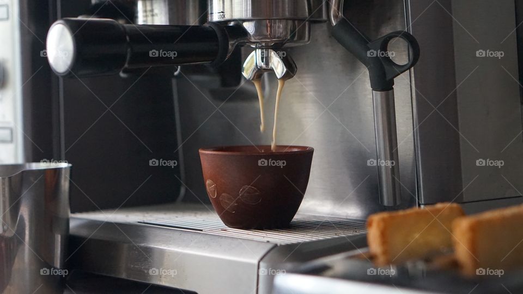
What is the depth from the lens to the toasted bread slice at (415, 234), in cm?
75.4
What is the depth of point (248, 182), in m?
0.87
